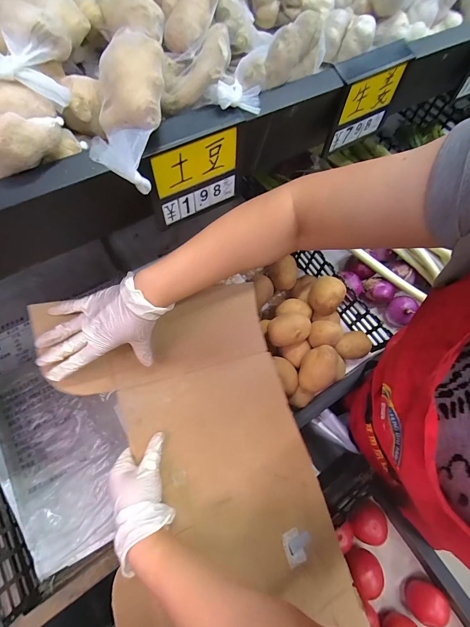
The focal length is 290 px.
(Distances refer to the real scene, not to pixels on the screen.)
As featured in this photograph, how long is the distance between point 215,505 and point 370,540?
332mm

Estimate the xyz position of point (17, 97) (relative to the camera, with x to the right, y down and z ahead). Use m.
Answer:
(-0.176, -0.175, 0.237)

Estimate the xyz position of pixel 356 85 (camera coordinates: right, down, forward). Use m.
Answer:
(0.144, -0.272, 0.347)

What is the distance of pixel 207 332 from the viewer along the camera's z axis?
0.520 meters

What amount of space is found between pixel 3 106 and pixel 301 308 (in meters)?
0.558

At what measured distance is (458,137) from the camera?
0.217 metres

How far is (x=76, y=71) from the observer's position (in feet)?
1.075

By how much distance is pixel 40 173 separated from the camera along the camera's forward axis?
0.820 feet

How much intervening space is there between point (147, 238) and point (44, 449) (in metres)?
0.505

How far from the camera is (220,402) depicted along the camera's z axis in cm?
48.4

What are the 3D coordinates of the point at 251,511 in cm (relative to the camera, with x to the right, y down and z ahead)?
(2.4, 29.1, 43.0)

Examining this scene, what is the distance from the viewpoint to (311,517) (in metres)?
0.464

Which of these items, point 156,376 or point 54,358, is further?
point 156,376

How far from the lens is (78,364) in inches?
14.89

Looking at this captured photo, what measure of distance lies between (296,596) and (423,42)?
77.8 cm

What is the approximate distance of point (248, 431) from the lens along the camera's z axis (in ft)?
1.570

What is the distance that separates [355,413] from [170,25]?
652mm

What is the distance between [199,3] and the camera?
11.20 inches

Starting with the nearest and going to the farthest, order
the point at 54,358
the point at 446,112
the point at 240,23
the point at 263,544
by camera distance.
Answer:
the point at 240,23, the point at 54,358, the point at 263,544, the point at 446,112

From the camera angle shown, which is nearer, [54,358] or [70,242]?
[70,242]

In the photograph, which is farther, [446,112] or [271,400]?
[446,112]

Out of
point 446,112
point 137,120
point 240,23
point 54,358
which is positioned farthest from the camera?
point 446,112

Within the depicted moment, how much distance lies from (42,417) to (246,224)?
59.0 centimetres
